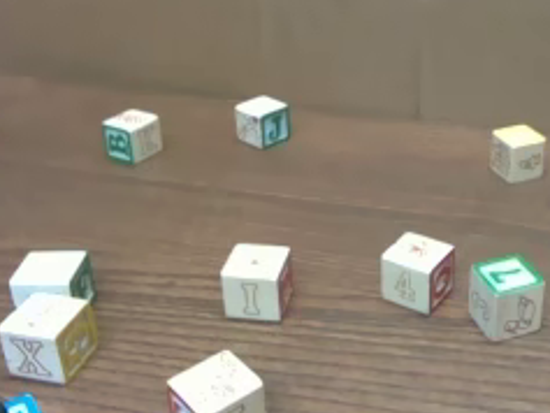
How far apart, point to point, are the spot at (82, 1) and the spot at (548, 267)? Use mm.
The distance is about 505 mm.
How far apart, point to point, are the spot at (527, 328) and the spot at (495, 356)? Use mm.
The distance is about 27 mm.
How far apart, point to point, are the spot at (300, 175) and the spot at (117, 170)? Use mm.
The distance is about 138 mm.
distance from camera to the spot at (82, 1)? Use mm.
That's 729 mm.
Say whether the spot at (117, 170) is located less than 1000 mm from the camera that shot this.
Yes
